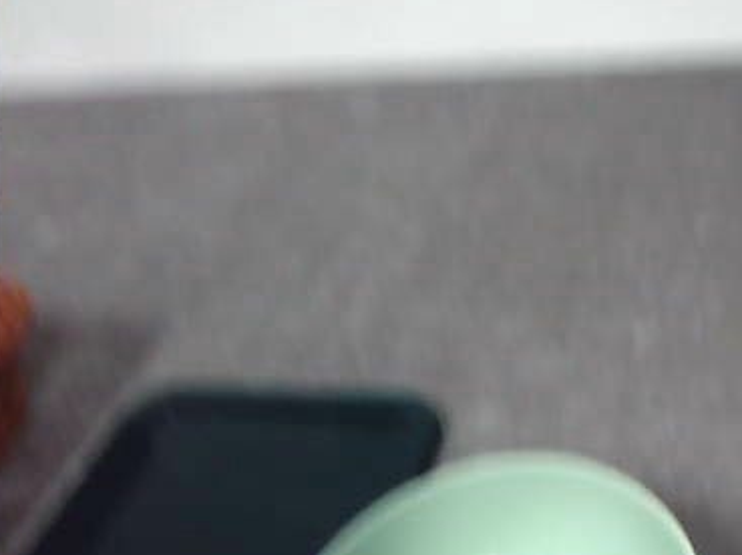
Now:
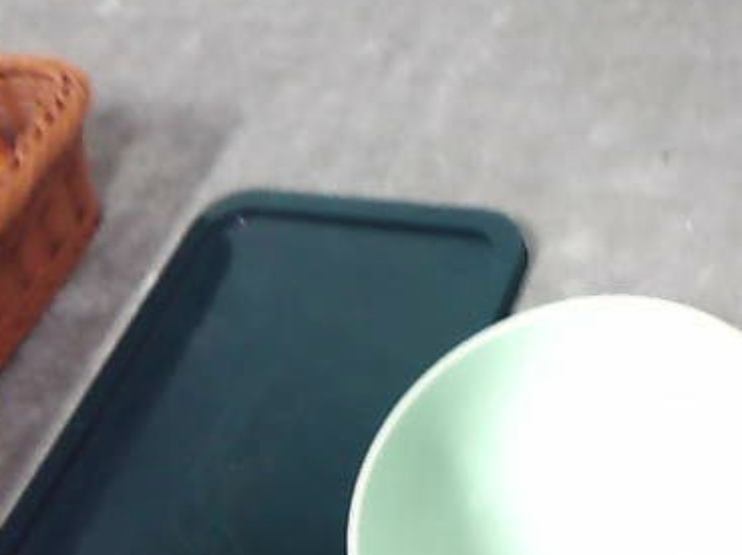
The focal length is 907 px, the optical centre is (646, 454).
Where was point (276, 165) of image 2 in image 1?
[203, 361]
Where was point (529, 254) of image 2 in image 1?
[442, 429]
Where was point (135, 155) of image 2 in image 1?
[65, 357]
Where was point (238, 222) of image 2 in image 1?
[166, 410]
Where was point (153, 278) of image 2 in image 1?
[75, 464]
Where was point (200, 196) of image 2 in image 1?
[127, 392]
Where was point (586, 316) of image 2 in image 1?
[495, 472]
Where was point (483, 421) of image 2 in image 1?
out of view
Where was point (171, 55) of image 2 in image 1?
[105, 270]
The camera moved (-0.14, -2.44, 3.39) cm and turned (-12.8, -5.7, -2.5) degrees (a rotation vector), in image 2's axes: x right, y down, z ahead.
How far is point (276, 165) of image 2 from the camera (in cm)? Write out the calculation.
Match in image 1: (203, 361)
Lens distortion: small
With the camera's turn undone = (203, 361) rotated by (12.8, 5.7, 2.5) degrees = (300, 139)
Parallax in y = 139 - 165 = -26 px
Pixels from centre = 139 - 454 = -315 px
Depth = (focal length * move down - pixels from centre * move ahead) / parallax = (907 * (-2.44) - (-315) * 3.39) / (-26) = (-2213.08 - (-1067.85)) / (-26) = -1145.23 / (-26) = 44.0 cm
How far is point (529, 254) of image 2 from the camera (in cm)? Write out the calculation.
Match in image 1: (442, 429)
Lens distortion: small
With the camera's turn undone = (442, 429) rotated by (12.8, 5.7, 2.5) degrees = (536, 216)
Parallax in y = 216 - 254 = -38 px
Pixels from centre = 216 - 454 = -238 px
Depth = (focal length * move down - pixels from centre * move ahead) / parallax = (907 * (-2.44) - (-238) * 3.39) / (-38) = (-2213.08 - (-806.82)) / (-38) = -1406.26 / (-38) = 37.0 cm
